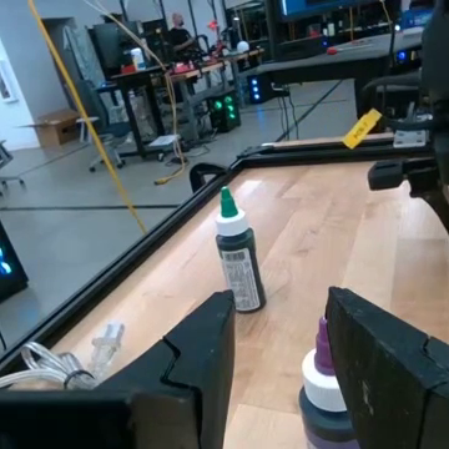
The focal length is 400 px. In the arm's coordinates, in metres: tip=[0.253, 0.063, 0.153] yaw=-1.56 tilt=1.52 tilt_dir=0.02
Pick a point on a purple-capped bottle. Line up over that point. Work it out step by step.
Purple-capped bottle: at (318, 379)
Spot straight below the gripper: below the picture
Error right in the picture ≈ 0.014 m
Error up in the picture ≈ 0.072 m
Picture right, in the arm's axes = (cos(yaw), sin(yaw)) = (cos(-1.56), sin(-1.56)) = (0.011, -1.000)
Picture up, in the arm's axes = (-sin(yaw), cos(yaw)) = (1.000, 0.011)
Move = error right × picture right + error up × picture up = 0.014 × (0.011, -1.000) + 0.072 × (1.000, 0.011) = (0.072, -0.013) m
Target = tip + move = (0.253, 0.063) + (0.072, -0.013) = (0.325, 0.050) m
Length of the move = √(0.072² + (-0.013)²) = 0.073 m
Lined up to begin with (within 0.02 m)? 0.073 ≥ 0.02, so no
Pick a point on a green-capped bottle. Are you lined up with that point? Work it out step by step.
Green-capped bottle: at (237, 255)
Spot straight below the gripper: below the picture
Error right in the picture ≈ -0.031 m
Error up in the picture ≈ 0.228 m
Picture right, in the arm's axes = (cos(yaw), sin(yaw)) = (cos(-1.56), sin(-1.56)) = (0.011, -1.000)
Picture up, in the arm's axes = (-sin(yaw), cos(yaw)) = (1.000, 0.011)
Move = error right × picture right + error up × picture up = -0.031 × (0.011, -1.000) + 0.228 × (1.000, 0.011) = (0.228, 0.034) m
Target = tip + move = (0.253, 0.063) + (0.228, 0.034) = (0.481, 0.097) m
Length of the move = √(0.228² + 0.034²) = 0.231 m
Lined up (within 0.02 m)? 0.231 ≥ 0.02, so no
